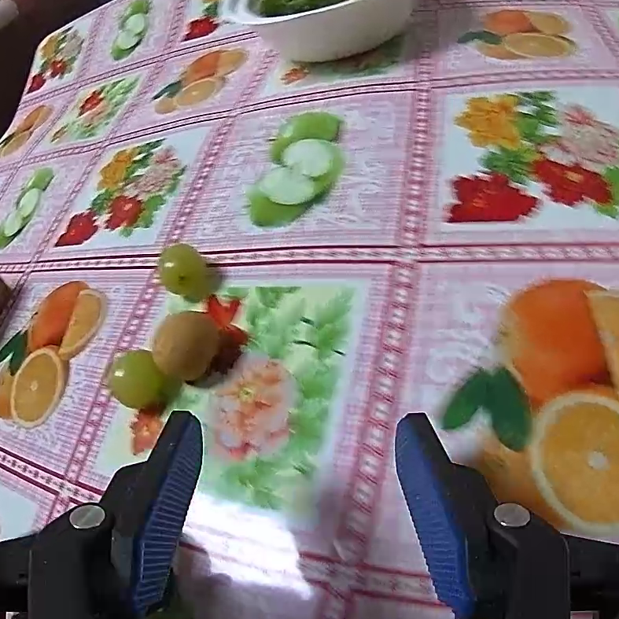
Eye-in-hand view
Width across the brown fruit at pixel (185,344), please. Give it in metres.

My estimate is 0.025 metres.

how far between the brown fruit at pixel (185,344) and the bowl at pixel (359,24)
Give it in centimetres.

Estimated: 21.5 centimetres.

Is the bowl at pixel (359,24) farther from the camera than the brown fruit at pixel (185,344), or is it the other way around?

The bowl lies farther out.

